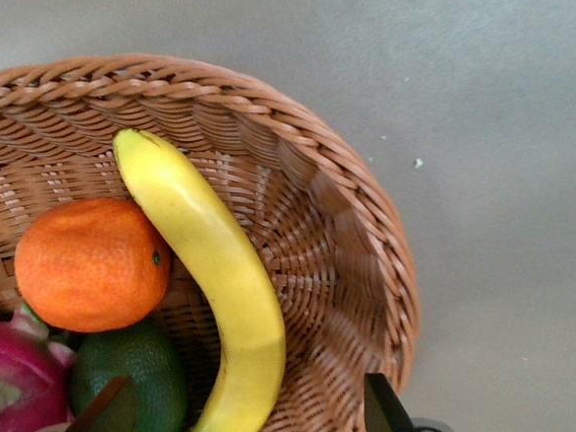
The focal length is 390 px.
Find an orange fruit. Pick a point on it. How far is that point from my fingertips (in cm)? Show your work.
Where the fingertips would meet: at (250, 382), depth ~ 16.4 cm
Orange fruit: at (91, 263), depth ~ 18.4 cm
Forward = object depth - fingertip depth = 18.4 - 16.4 = 2.0 cm
Right of the fingertips ~ -7.6 cm
Down from the fingertips ~ -4.9 cm
Straight-line distance = sqrt(forward**2 + right**2 + down**2) = sqrt(2.0**2 + (-7.6)**2 + (-4.9)**2) = 9.3 cm
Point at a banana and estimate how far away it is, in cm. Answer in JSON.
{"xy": [215, 290], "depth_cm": 20.3}
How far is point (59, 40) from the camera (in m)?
0.224
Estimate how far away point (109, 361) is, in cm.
20.7
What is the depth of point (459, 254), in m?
0.237
